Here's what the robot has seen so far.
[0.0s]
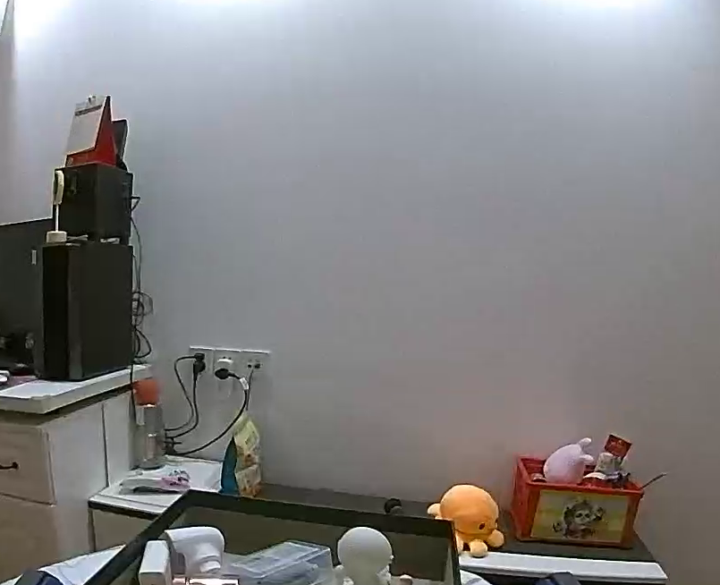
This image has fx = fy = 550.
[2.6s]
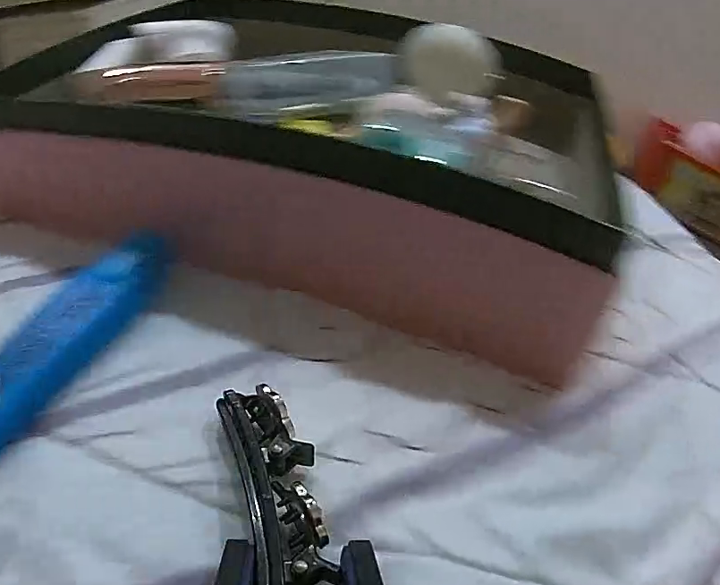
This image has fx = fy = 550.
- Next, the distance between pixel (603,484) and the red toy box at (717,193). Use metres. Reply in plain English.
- My estimate is 1.13 metres.
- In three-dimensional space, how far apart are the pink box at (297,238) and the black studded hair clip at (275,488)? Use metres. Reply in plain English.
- approx 0.08 metres
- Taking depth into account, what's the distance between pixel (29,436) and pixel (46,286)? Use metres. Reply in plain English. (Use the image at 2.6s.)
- The distance is about 0.07 metres.
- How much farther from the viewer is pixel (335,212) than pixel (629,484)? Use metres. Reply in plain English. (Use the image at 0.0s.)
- Something like 0.26 metres.
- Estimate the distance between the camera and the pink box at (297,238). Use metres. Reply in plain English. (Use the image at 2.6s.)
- Looks like 0.17 metres.
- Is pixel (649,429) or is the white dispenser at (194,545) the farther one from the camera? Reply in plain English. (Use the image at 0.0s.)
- Pixel (649,429), I'd say.
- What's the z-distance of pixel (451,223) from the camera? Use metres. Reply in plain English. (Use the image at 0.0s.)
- Pixel (451,223) sits about 1.50 metres away.
